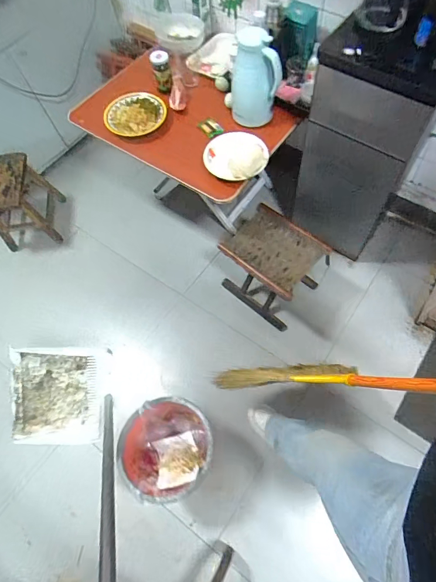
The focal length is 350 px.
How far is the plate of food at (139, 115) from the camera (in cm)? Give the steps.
Edge pixels: (103, 115), (167, 114)
True size ≈ 20.8 cm
Size in pixels = √((167 − 103)² + (115 − 114)²) = 64 px
Distance from the camera = focal length × true size / size in pixels = 350 × 20.8 / 64 = 113.8 cm
